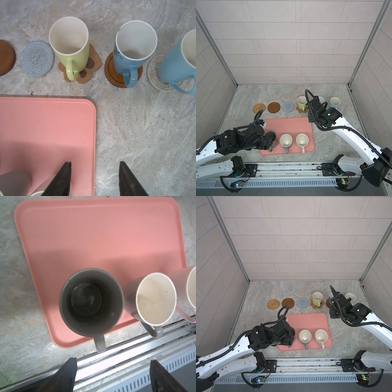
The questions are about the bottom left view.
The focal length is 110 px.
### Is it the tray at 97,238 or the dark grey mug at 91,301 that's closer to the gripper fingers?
dark grey mug

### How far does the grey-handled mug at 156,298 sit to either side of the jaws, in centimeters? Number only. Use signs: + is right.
+9.3

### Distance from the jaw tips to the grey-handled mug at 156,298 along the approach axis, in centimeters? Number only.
14.6

